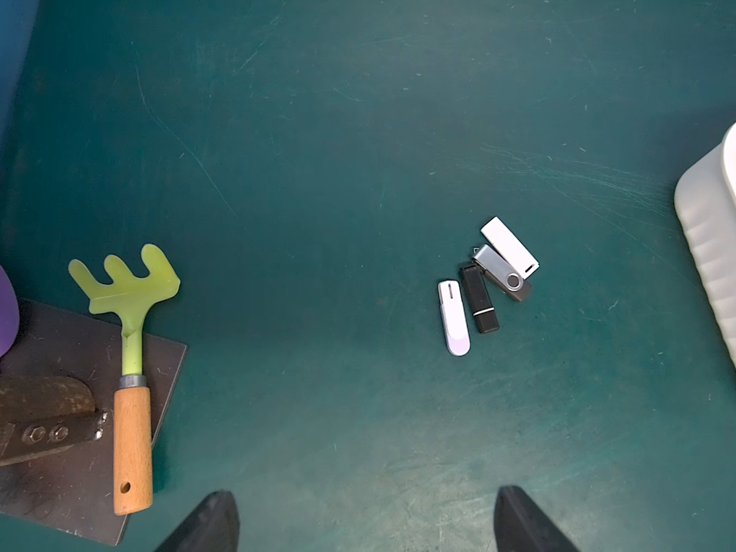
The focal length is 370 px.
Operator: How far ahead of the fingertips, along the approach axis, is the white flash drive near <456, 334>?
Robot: 18.3 centimeters in the pointing direction.
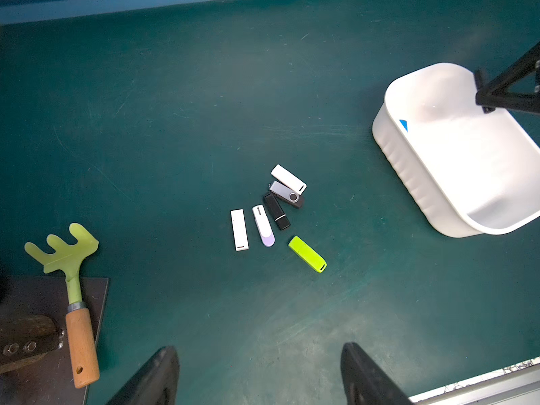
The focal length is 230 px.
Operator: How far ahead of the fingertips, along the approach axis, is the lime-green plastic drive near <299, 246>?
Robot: 19.9 centimeters in the pointing direction.
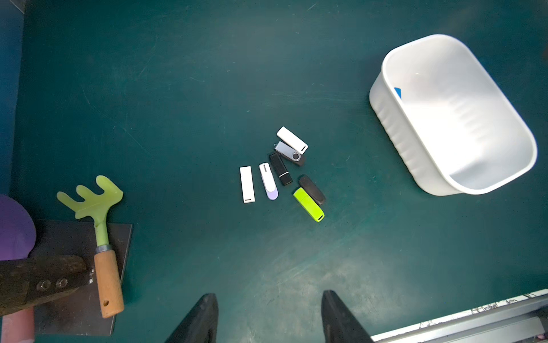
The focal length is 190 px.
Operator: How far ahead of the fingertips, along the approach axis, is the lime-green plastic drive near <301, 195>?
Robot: 20.0 centimeters in the pointing direction.
